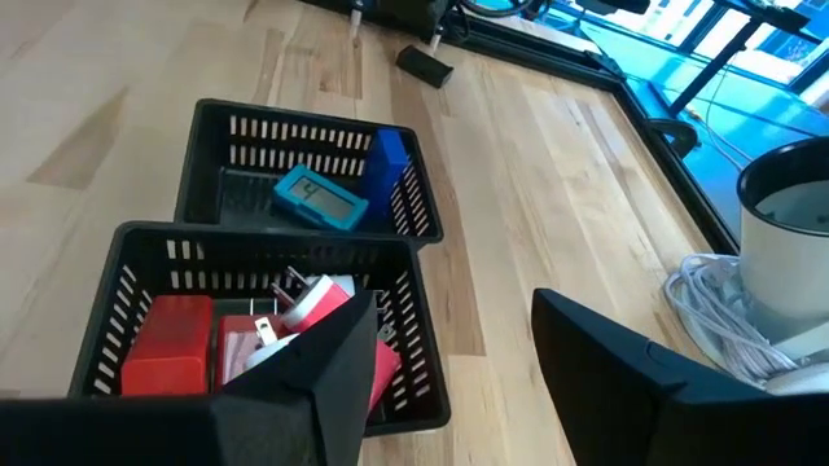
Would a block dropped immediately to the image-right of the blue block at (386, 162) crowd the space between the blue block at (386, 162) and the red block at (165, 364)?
No.
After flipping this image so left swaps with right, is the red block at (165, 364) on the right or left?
Right.
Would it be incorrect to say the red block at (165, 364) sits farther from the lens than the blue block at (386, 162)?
Yes.
